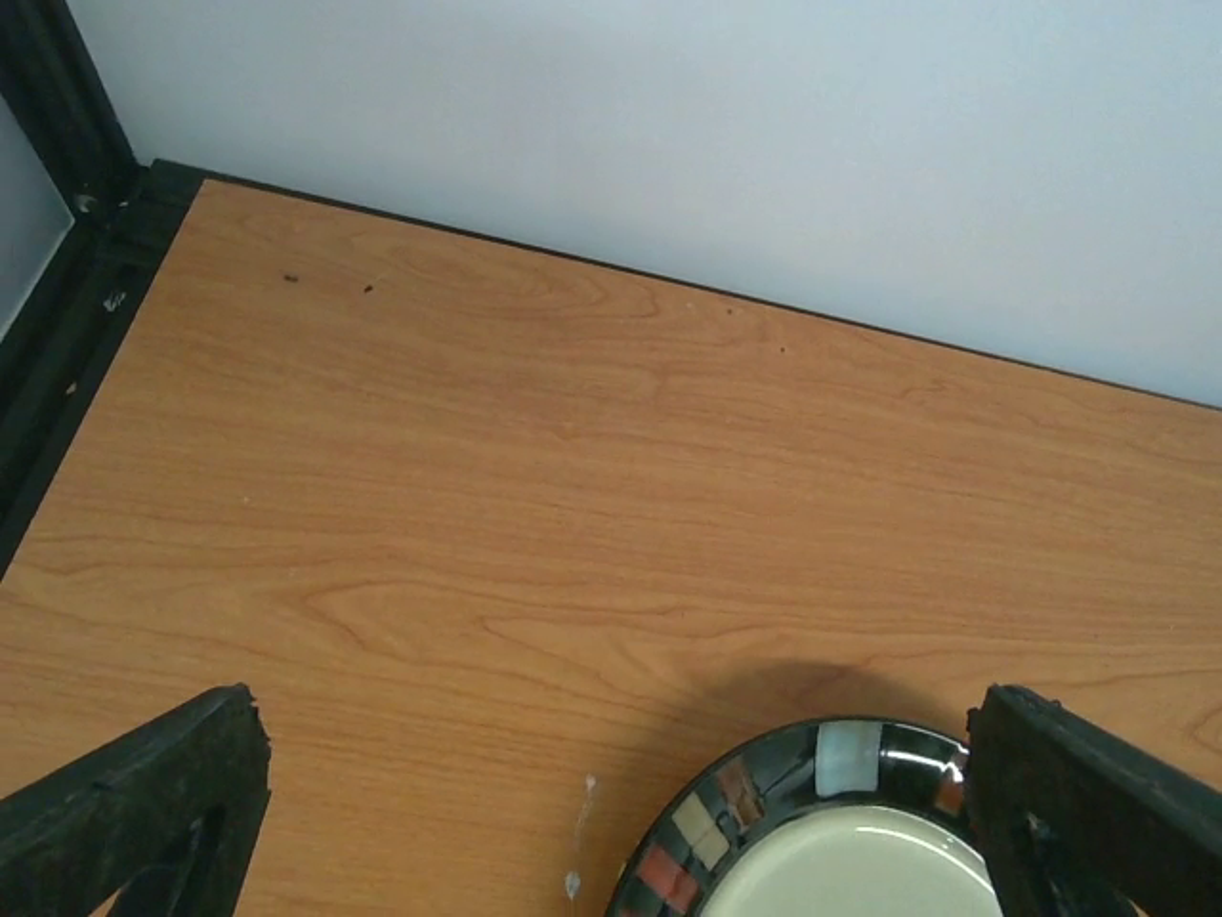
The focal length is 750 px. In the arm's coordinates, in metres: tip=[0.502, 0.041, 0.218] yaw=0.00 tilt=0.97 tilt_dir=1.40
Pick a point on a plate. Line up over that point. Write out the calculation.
Plate: pixel (825, 816)
Where the gripper would land: (485, 831)
Offset right in the picture ≈ 0.126 m
Offset up in the picture ≈ 0.006 m
Picture right, in the arm's axes = (cos(yaw), sin(yaw)) = (cos(0.00), sin(0.00)) = (1.000, 0.000)
Picture up, in the arm's axes = (-sin(yaw), cos(yaw)) = (0.000, 1.000)
Move = offset right · picture right + offset up · picture up = 0.126 · (1.000, 0.000) + 0.006 · (0.000, 1.000) = (0.126, 0.006) m
Target = tip + move = (0.502, 0.041) + (0.126, 0.006) = (0.628, 0.047) m
Distance to move = √(0.126² + 0.006²) = 0.126 m
Lined up before moving (within 0.02 m)? 0.126 ≥ 0.02, so no
